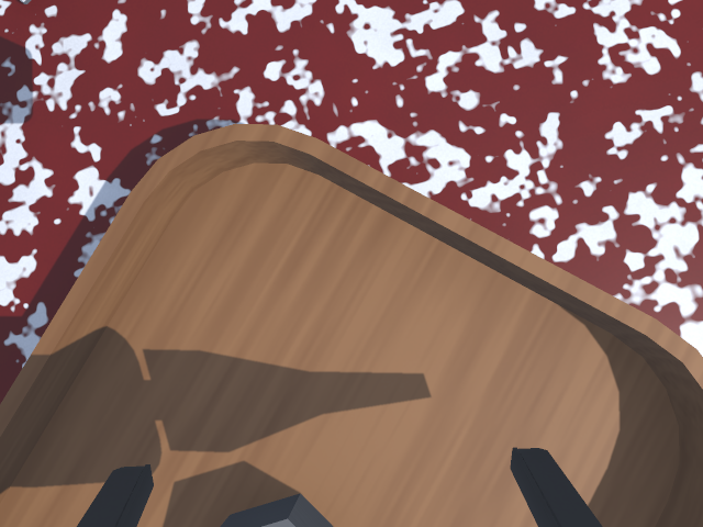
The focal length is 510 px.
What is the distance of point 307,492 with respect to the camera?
15.2cm

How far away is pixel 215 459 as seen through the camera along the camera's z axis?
155 mm

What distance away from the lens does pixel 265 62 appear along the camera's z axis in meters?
0.172

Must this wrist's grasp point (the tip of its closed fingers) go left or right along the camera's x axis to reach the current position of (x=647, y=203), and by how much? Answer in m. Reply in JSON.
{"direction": "right", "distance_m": 0.096}

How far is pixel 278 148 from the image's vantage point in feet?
0.493

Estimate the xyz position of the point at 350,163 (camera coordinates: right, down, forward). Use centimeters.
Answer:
(0.0, -2.8, 14.2)

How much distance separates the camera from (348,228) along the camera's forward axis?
0.527 feet

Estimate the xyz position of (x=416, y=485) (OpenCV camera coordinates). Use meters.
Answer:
(0.019, 0.065, 0.150)

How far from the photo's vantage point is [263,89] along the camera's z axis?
171 mm

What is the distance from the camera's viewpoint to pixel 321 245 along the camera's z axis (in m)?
0.161

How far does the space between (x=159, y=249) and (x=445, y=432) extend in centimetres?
10.5

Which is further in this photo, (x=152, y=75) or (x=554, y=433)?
(x=152, y=75)

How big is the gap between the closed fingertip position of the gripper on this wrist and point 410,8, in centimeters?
14.5

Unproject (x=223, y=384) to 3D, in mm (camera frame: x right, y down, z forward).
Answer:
(-40, 37, 158)

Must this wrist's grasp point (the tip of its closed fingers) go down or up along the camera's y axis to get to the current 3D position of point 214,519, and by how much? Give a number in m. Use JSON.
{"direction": "down", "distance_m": 0.029}

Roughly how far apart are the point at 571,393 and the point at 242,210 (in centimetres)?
11.5

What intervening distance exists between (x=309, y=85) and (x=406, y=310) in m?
0.081

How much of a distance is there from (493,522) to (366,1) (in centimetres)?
16.9

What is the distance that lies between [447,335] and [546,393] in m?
0.033

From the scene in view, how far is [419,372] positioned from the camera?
15.4 centimetres

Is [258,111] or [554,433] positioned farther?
[258,111]

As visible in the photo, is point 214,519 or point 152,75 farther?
point 152,75

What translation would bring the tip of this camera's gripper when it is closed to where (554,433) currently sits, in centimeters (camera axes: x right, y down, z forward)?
(6.3, 0.2, 3.0)

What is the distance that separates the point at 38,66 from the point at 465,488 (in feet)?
0.649

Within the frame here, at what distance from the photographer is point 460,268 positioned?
0.157m
